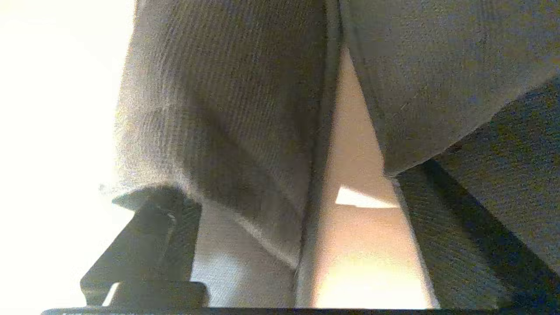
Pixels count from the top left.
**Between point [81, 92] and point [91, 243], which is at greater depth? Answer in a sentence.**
Point [91, 243] sits farther back.

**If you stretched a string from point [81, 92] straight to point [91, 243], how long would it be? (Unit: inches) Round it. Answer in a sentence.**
They're about 6 inches apart.

